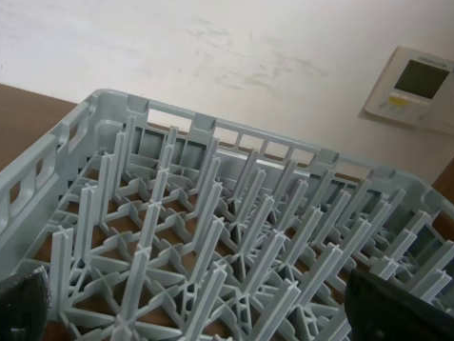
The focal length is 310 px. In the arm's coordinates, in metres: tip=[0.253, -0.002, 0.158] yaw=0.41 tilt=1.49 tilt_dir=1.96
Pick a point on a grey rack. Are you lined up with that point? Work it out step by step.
Grey rack: pixel (208, 236)
Going straight down, the gripper lands: below the picture
Error right in the picture ≈ 0.035 m
Error up in the picture ≈ 0.132 m
Picture right, in the arm's axes = (cos(yaw), sin(yaw)) = (cos(0.41), sin(0.41)) = (0.917, 0.399)
Picture up, in the arm's axes = (-sin(yaw), cos(yaw)) = (-0.399, 0.917)
Move = error right · picture right + error up · picture up = 0.035 · (0.917, 0.399) + 0.132 · (-0.399, 0.917) = (-0.021, 0.135) m
New position = tip + move = (0.253, -0.002) + (-0.021, 0.135) = (0.232, 0.133) m
Length of the move = √((-0.021)² + 0.135²) = 0.137 m
Lined up (within 0.02 m)? 0.137 ≥ 0.02, so no
